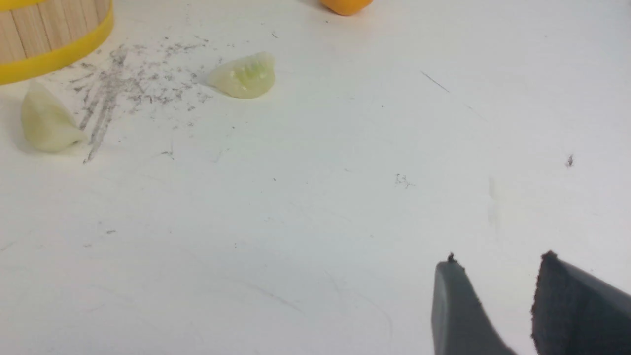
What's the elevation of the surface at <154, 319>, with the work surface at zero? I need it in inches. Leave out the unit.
0.0
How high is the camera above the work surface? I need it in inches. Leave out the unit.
8.2
